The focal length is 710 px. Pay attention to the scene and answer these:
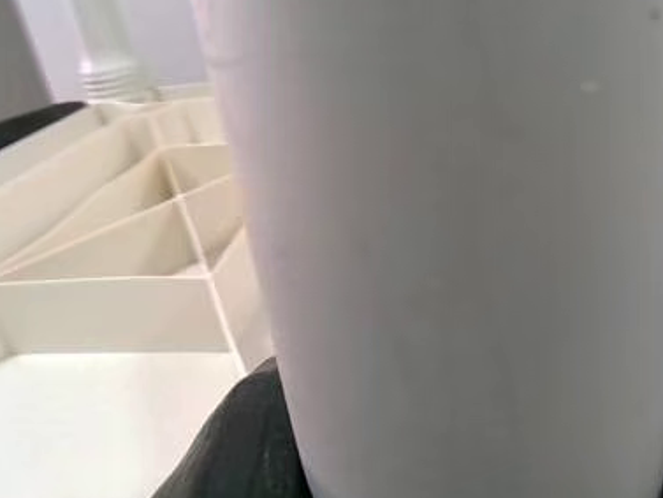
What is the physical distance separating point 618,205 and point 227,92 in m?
0.031

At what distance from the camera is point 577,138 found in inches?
1.97

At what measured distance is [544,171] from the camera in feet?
0.164

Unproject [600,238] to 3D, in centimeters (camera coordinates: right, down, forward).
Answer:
(2.0, -0.1, 5.1)

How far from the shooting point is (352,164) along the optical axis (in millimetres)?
52

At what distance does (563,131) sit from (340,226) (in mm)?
18

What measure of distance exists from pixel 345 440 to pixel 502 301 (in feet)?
0.058

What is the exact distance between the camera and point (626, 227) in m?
0.051

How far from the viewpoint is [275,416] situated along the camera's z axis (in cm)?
6.9

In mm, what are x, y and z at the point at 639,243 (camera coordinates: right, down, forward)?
(23, 0, 52)

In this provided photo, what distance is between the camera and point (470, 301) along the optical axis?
0.052 meters

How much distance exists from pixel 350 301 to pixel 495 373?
12 millimetres

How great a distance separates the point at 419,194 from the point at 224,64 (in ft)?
0.062

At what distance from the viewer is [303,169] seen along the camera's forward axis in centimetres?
5.4

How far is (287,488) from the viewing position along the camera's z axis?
0.205 ft

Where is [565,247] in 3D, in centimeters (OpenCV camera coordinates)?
(1.7, 0.0, 5.1)

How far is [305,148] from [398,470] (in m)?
0.026

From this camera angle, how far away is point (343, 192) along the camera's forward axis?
0.053m
